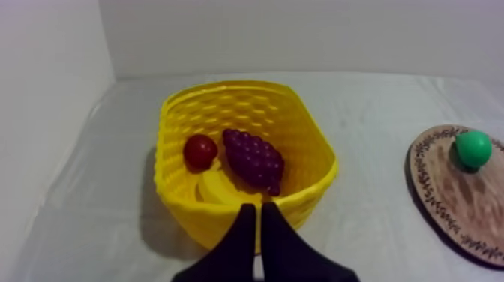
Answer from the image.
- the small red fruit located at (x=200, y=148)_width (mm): 49
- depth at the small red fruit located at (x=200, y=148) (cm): 42
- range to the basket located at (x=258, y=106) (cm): 45
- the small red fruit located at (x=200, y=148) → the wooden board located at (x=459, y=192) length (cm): 41
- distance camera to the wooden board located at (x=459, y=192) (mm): 372
